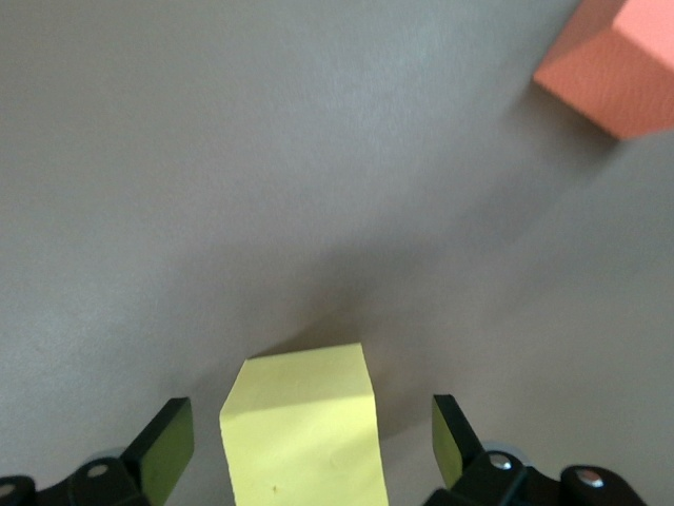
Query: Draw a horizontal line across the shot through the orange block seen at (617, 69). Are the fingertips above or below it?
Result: below
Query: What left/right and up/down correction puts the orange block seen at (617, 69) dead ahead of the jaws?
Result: 0.127 metres to the right / 0.136 metres up
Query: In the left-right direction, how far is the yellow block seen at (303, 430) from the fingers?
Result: 0.004 metres to the left
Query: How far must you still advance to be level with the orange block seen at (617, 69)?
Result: 0.020 metres
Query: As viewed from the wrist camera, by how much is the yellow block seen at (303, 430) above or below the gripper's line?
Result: 0.013 metres down
